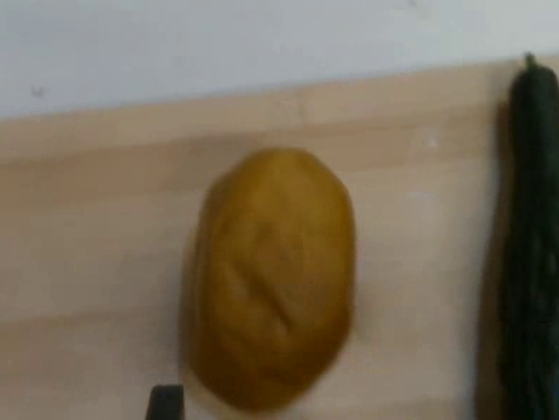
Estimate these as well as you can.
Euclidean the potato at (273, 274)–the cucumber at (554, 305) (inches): 4
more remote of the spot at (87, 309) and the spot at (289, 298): spot at (87, 309)
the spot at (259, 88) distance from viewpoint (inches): 14
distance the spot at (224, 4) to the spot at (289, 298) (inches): 7
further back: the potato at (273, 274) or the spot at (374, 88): spot at (374, 88)
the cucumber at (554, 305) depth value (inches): 11
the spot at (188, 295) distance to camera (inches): 13
